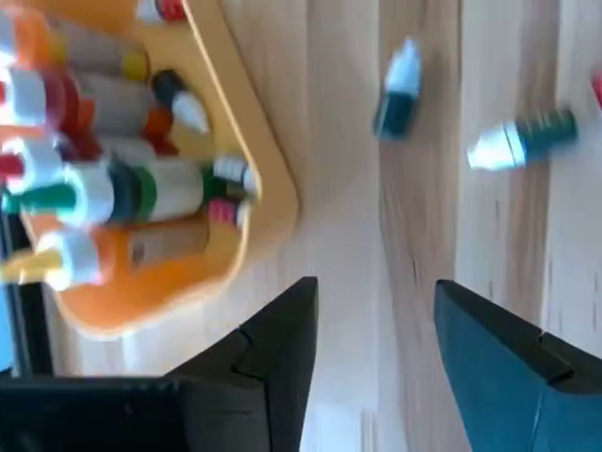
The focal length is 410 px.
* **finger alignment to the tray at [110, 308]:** 15.2 cm left; 7.0 cm down
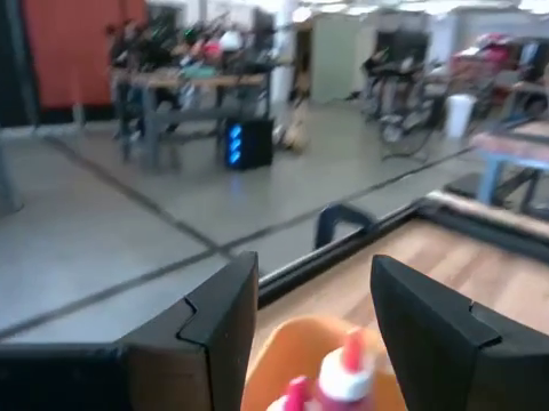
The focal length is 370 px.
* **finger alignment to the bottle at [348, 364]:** 2.4 cm right; 10.2 cm down
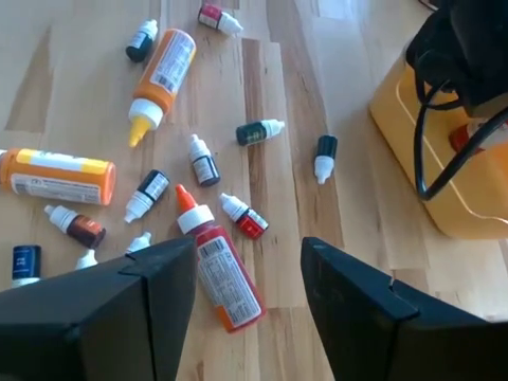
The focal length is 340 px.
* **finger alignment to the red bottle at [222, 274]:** 0.9 cm left; 9.1 cm down
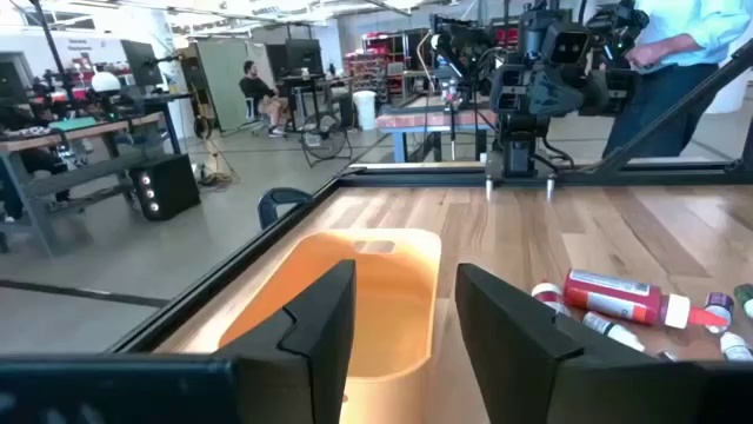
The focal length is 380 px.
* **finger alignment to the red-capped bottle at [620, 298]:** 20.8 cm right; 13.1 cm down
